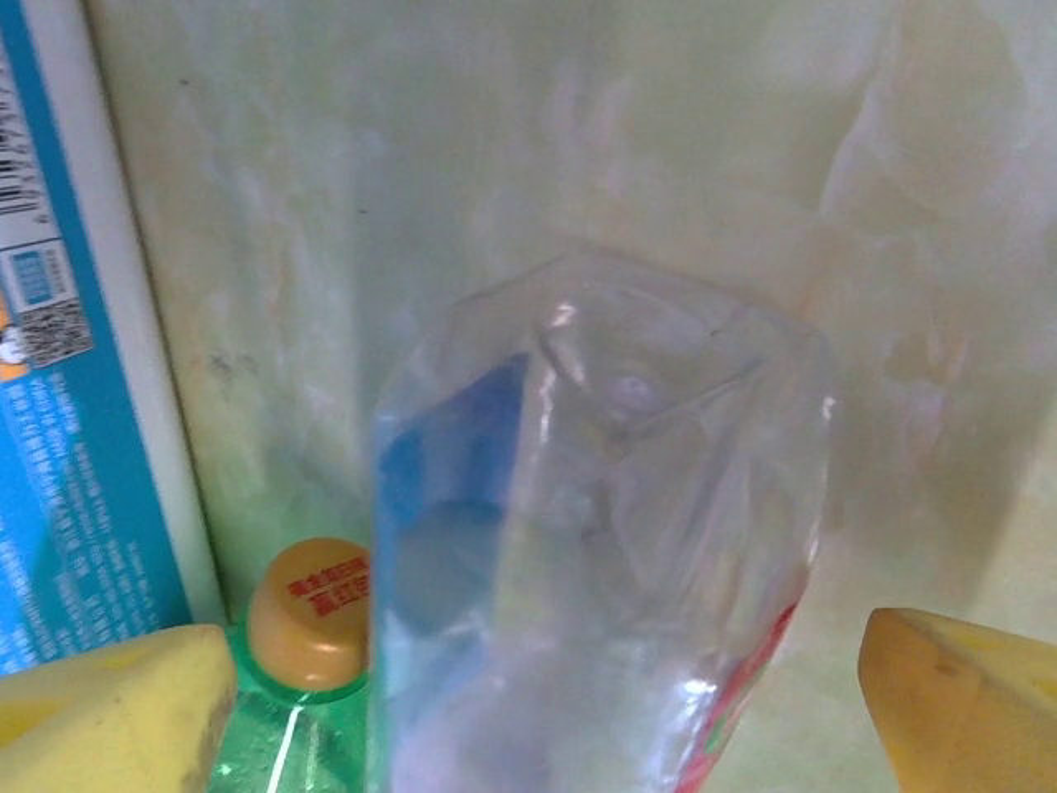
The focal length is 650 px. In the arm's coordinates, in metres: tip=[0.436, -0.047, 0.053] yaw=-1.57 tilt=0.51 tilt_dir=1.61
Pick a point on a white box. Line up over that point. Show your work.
White box: pixel (83, 331)
Spot straight below the gripper: (594, 577)
Gap right in the image ≈ -0.120 m
Gap up in the image ≈ 0.027 m
Image right, in the arm's axes = (cos(yaw), sin(yaw)) = (cos(-1.57), sin(-1.57)) = (0.001, -1.000)
Image up, in the arm's axes = (-sin(yaw), cos(yaw)) = (1.000, 0.001)
Move = gap right × image right + gap up × image up = -0.120 × (0.001, -1.000) + 0.027 × (1.000, 0.001) = (0.027, 0.120) m
New position = tip + move = (0.436, -0.047) + (0.027, 0.120) = (0.463, 0.073) m
Distance to move = √(0.027² + 0.120²) = 0.123 m
Lined up before moving (within 0.02 m)? 0.123 ≥ 0.02, so no
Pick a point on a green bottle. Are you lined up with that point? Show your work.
Green bottle: pixel (306, 622)
Spot straight below the gripper: (594, 577)
Gap right in the image ≈ -0.055 m
Gap up in the image ≈ -0.022 m
Image right, in the arm's axes = (cos(yaw), sin(yaw)) = (cos(-1.57), sin(-1.57)) = (0.001, -1.000)
Image up, in the arm's axes = (-sin(yaw), cos(yaw)) = (1.000, 0.001)
Move = gap right × image right + gap up × image up = -0.055 × (0.001, -1.000) + (-0.022) × (1.000, 0.001) = (-0.022, 0.055) m
New position = tip + move = (0.436, -0.047) + (-0.022, 0.055) = (0.414, 0.008) m
Distance to move = √((-0.022)² + 0.055²) = 0.059 m
Lined up (within 0.02 m)? 0.059 ≥ 0.02, so no
